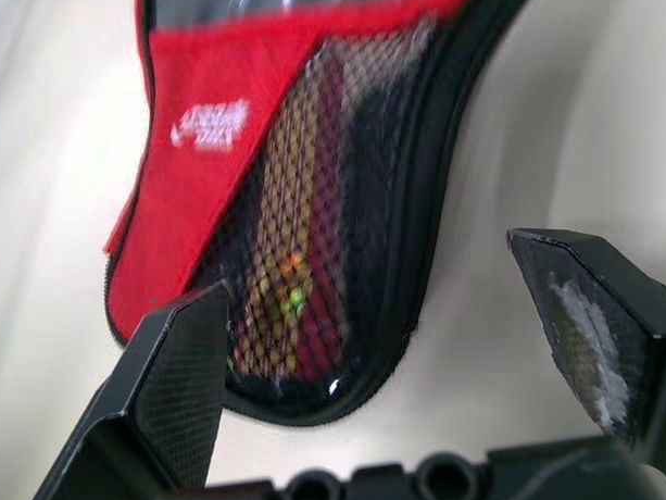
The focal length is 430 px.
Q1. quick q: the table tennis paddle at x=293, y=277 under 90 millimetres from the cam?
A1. No

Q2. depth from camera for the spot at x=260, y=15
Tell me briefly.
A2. The estimated depth of the spot at x=260, y=15 from the camera is 141 millimetres.

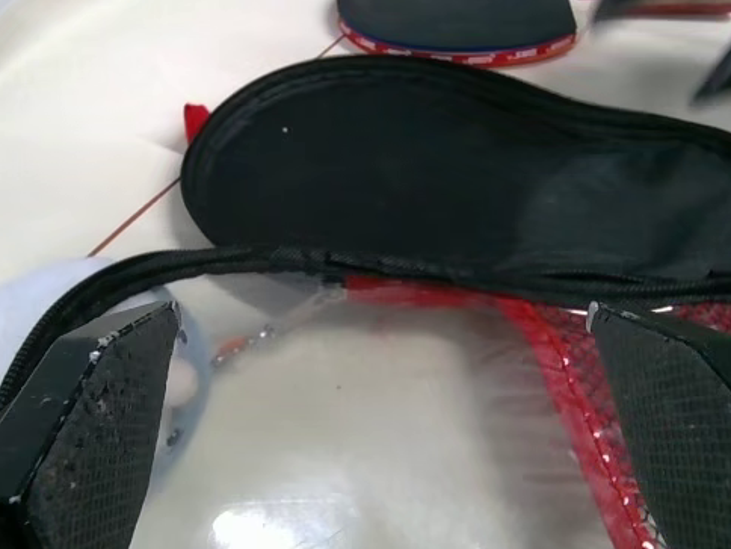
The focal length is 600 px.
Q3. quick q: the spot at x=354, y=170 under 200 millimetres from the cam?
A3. No

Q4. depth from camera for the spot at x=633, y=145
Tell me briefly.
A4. The estimated depth of the spot at x=633, y=145 from the camera is 288 millimetres.

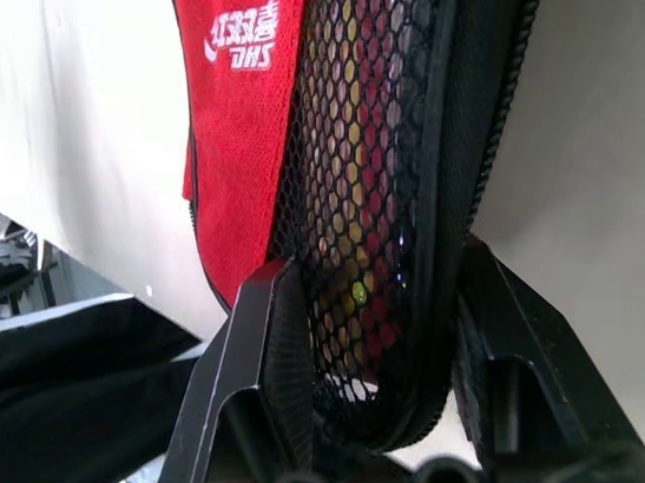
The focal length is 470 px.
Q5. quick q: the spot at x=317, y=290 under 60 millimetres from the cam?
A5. No

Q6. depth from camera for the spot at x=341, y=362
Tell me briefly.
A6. The estimated depth of the spot at x=341, y=362 from the camera is 82 millimetres.

